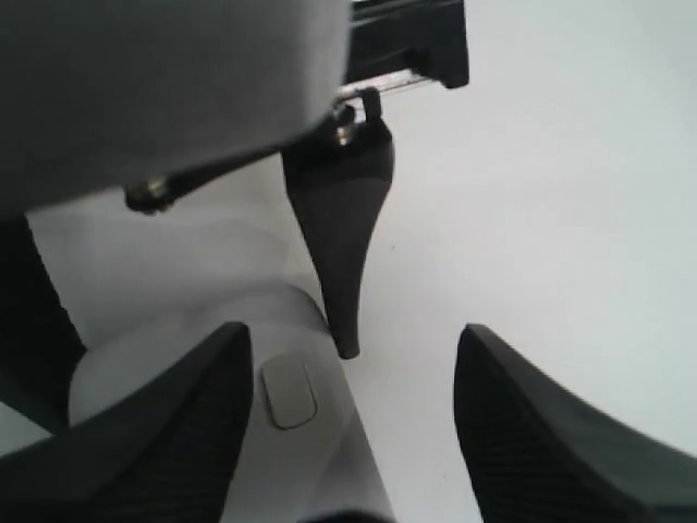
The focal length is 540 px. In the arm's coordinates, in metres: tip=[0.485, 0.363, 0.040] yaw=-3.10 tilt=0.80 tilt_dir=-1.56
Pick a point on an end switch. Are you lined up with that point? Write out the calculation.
End switch: pixel (289, 393)
Going straight down, the gripper lands at: (347, 407)
Gap right in the image ≈ -0.016 m
Gap up in the image ≈ 0.003 m
Image right, in the arm's axes = (cos(yaw), sin(yaw)) = (cos(-3.10), sin(-3.10)) = (-0.999, -0.042)
Image up, in the arm's axes = (-sin(yaw), cos(yaw)) = (0.042, -0.999)
Move = gap right × image right + gap up × image up = -0.016 × (-0.999, -0.042) + 0.003 × (0.042, -0.999) = (0.016, -0.002) m
New position = tip + move = (0.485, 0.363) + (0.016, -0.002) = (0.501, 0.361) m
Distance to move = √(0.016² + (-0.002)²) = 0.016 m
Lined up (within 0.02 m)? 0.016 < 0.02, so yes
